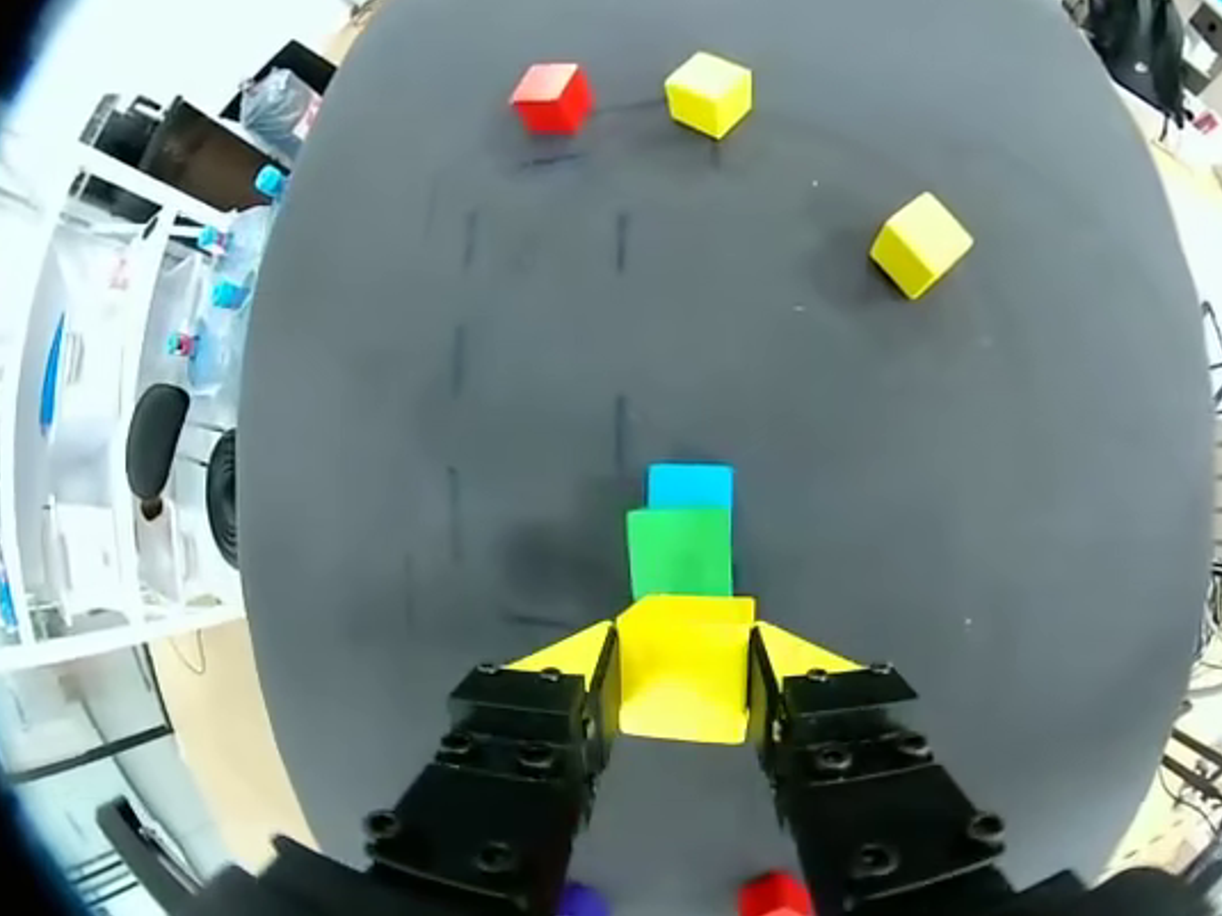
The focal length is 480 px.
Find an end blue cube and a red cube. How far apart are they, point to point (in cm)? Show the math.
End blue cube: pixel (677, 483), depth ≈ 17.1 cm
Red cube: pixel (551, 99), depth ≈ 18.7 cm
Difference across the image ≈ 19.6 cm
Depth difference = 18.7 − 17.1 = 1.6 cm
Straight-line distance = √(difference across the image² + depth difference²) = √(19.6² + 1.6²) = 19.7 cm
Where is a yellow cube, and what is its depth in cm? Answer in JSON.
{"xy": [709, 92], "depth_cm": 17.7}
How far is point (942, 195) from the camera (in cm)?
19.4
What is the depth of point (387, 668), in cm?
21.2
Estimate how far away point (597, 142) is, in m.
0.215
